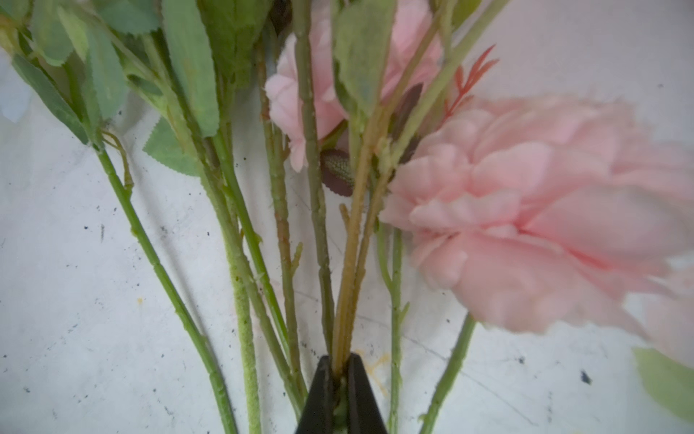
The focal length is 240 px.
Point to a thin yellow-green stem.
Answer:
[352,263]

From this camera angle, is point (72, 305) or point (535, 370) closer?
point (535, 370)

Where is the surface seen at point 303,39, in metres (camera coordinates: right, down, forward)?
(-0.012, -0.056, 0.078)

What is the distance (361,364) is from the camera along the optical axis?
8.7cm

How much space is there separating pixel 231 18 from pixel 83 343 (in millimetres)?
217

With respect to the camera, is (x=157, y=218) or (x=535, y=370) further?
(x=157, y=218)

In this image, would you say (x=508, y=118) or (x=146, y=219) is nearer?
(x=508, y=118)

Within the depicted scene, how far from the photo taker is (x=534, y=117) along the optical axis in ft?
0.199

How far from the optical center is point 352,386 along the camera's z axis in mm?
76

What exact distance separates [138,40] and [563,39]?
176mm

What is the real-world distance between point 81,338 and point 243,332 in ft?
0.435

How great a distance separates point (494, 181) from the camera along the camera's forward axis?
0.063 metres

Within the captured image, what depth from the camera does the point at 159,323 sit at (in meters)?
0.155

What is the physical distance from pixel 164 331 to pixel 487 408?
188mm

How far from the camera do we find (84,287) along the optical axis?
167 mm

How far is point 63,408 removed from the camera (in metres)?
0.175

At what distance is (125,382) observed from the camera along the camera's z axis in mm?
162

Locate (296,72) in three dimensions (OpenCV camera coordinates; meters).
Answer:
(-0.015, -0.049, 0.082)
